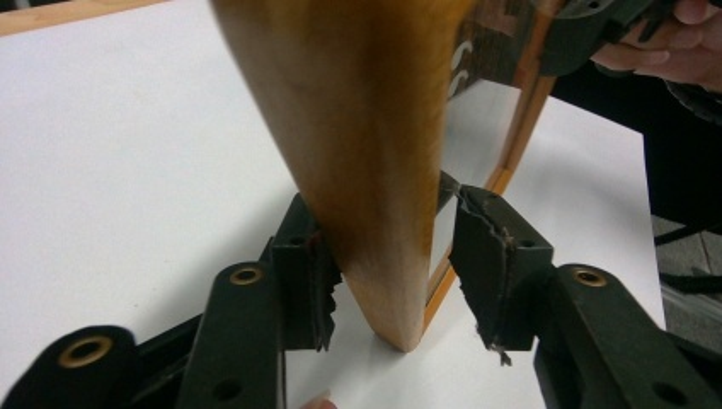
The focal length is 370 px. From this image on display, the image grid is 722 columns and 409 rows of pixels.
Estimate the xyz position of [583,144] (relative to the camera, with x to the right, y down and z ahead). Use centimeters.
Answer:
(21.1, -5.6, 34.5)

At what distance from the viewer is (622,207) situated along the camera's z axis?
282mm

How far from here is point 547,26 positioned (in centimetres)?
12.2

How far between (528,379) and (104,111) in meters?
0.299

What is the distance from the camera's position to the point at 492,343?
0.078 metres

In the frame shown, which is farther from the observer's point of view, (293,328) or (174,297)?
(174,297)

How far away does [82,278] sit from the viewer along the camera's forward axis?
16.4cm

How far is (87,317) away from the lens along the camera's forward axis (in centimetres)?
15.3

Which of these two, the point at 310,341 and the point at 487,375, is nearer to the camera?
the point at 310,341

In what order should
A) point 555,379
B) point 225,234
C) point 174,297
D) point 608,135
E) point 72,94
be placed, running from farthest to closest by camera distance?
1. point 608,135
2. point 72,94
3. point 225,234
4. point 174,297
5. point 555,379

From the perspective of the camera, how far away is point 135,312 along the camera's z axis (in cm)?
15.8

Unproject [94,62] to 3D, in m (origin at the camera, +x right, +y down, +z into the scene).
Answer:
(-0.207, -0.111, 0.286)

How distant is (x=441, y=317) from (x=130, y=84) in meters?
0.273

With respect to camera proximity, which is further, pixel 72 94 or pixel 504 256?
pixel 72 94

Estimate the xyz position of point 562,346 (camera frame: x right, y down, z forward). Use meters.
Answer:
(0.036, 0.026, 0.066)

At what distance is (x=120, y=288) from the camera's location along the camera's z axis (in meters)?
0.164

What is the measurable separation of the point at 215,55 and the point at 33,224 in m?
0.209

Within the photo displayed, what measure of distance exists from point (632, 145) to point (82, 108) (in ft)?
1.544

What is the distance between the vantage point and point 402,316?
11.5cm

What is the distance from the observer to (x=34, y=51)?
28.2 cm

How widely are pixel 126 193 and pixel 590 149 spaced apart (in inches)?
14.64

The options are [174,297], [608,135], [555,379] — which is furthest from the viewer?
[608,135]

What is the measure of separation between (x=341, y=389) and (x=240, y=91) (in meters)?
0.237
